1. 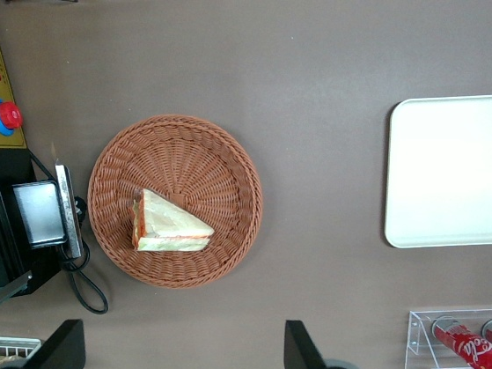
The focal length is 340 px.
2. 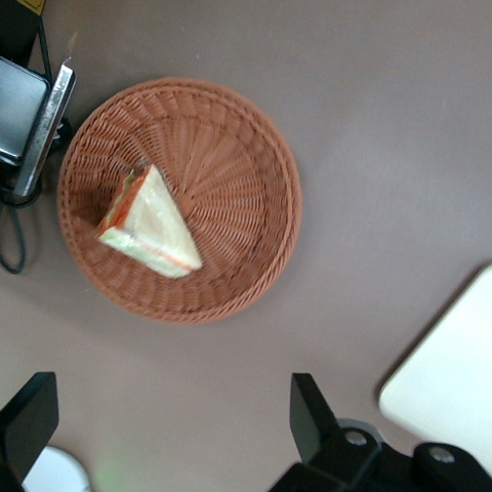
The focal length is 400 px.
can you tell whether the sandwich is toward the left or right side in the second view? left
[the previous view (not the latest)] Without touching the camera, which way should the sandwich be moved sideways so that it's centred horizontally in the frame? right
